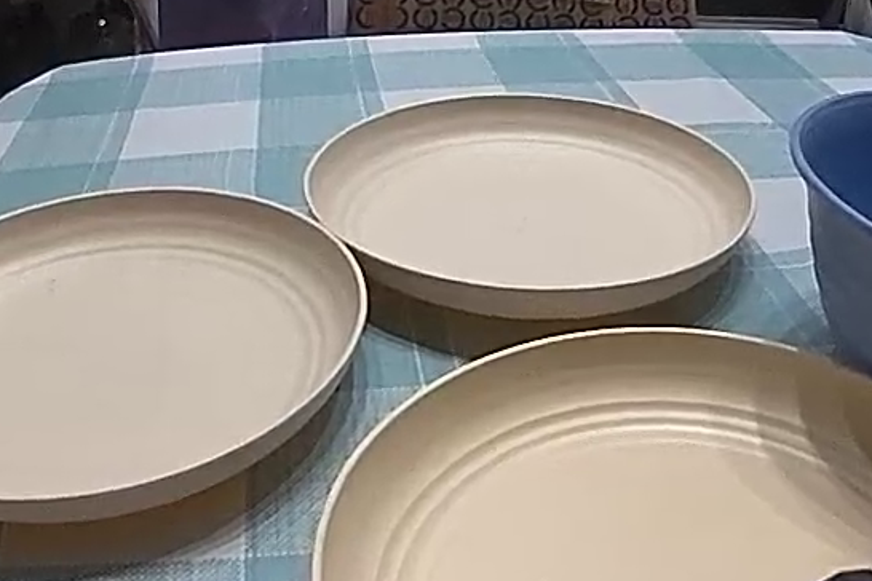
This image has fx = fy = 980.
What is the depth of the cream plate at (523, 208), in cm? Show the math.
Actual size ≈ 19.6 cm
Edges: (306, 196), (750, 217)
Size in pixels = √((750 − 306)² + (217 − 196)²) = 444 px
Depth = focal length × actual size ÷ size in pixels = 980 × 19.6 ÷ 444 = 43.3 cm
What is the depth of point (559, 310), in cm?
35.1
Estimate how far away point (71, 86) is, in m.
0.626
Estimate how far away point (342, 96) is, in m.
0.589
